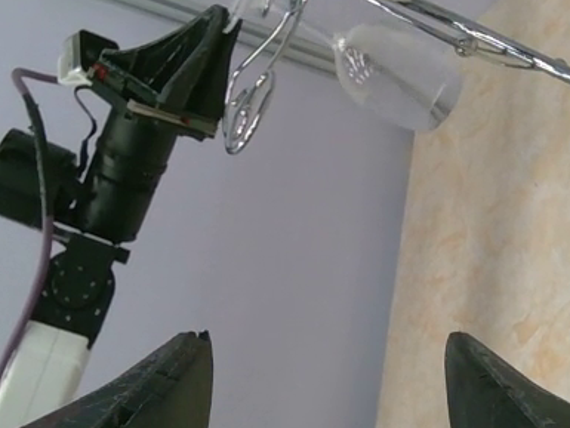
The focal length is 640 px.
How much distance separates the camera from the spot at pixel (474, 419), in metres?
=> 0.113 m
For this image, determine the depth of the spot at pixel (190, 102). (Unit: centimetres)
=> 51.1 cm
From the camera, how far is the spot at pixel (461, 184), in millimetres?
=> 818 mm
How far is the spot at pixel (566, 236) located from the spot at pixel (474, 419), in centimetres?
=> 52.2 cm
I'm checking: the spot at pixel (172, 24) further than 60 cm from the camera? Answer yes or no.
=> Yes
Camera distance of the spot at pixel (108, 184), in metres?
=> 0.528 m
